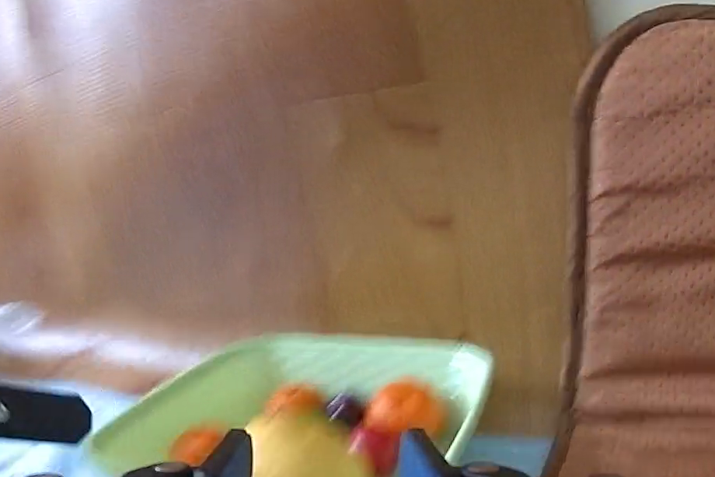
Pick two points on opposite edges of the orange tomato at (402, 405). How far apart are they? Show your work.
Physical span ~ 4.2 cm
Edge pixels: (369, 402), (445, 410)
Span in pixels = sqrt((445 - 369)**2 + (410 - 402)**2) = 76 px
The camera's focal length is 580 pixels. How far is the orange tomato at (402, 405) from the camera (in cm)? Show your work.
Distance from the camera = focal length * physical span / span in pixels = 580 * 4.2 / 76 = 32.1 cm
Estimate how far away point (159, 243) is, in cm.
42.3
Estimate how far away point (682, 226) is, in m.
0.25
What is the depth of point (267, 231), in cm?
38.0
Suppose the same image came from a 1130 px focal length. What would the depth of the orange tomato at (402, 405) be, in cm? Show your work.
Distance from the camera = focal length * physical span / span in pixels = 1130 * 4.2 / 76 = 62.4 cm
